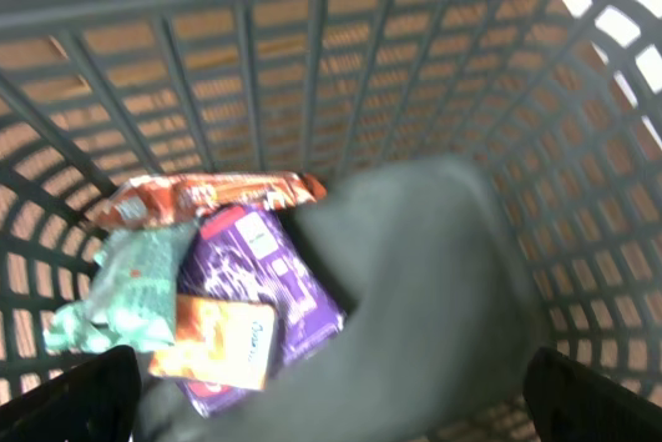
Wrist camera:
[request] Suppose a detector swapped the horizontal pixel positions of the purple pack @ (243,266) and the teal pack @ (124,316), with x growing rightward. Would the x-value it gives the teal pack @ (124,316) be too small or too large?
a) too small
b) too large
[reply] b
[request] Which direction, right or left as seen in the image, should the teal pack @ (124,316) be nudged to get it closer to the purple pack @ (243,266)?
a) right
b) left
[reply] a
